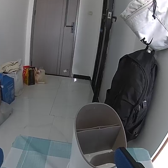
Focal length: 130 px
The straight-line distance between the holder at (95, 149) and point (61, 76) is 2.36m.
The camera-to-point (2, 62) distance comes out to 1.49m.
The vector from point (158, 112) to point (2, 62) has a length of 1.76m.
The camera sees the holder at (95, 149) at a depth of 0.26m.
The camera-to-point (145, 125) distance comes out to 0.56m.
